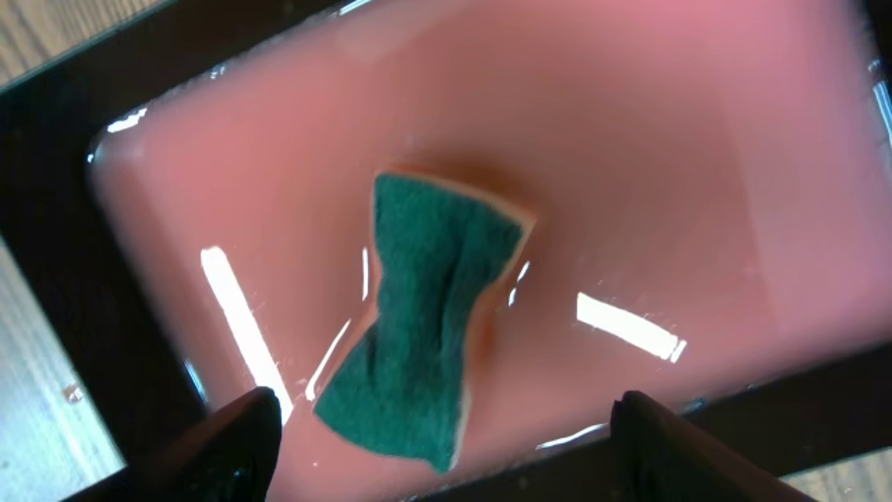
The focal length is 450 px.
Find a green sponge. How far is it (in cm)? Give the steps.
Location: (448, 241)
Endpoints: (376, 452), (455, 191)
Size in the image = sqrt((455 - 376)**2 + (452 - 191)**2) = 273 px
Real size ~ 8.8 cm
Distance from the camera = focal length * real size / size in the image = 450 * 8.8 / 273 = 14.5 cm
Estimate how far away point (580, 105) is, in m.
0.148
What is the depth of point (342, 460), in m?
0.178
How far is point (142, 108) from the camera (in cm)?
15.9
